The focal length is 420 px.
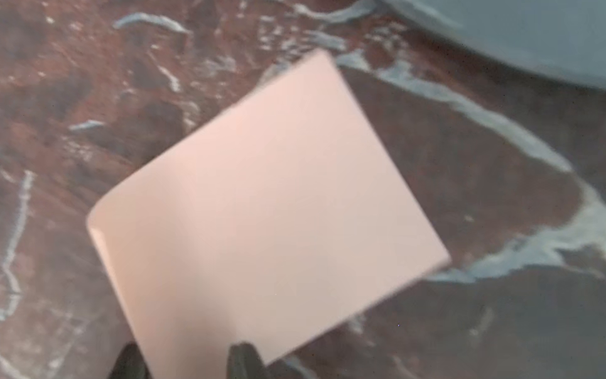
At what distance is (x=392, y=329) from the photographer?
108 millimetres

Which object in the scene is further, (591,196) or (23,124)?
(591,196)

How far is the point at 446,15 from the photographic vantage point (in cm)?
8.9

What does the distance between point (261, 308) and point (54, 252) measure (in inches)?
1.98

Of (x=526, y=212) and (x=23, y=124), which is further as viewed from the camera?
(x=526, y=212)

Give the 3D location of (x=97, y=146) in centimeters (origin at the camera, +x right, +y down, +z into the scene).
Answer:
(-4.8, -0.9, 9.2)

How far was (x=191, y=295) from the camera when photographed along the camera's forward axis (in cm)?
9.8

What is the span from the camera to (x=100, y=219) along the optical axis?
0.09 metres

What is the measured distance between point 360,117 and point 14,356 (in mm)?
98

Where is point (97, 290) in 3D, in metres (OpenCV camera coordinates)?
(-0.049, 0.023, 0.096)

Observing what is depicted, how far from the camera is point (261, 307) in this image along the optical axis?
101mm

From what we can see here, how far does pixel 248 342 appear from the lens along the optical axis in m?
0.10

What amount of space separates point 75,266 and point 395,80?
0.08 metres

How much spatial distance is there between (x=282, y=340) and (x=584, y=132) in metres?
0.08

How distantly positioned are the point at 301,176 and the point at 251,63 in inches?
1.04

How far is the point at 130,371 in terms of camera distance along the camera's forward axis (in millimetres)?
82

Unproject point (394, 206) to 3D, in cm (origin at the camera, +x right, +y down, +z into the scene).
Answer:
(1.8, 0.3, 10.4)

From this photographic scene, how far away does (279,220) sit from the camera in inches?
3.92

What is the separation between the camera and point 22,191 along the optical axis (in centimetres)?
9.0

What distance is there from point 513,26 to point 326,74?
1.37 inches
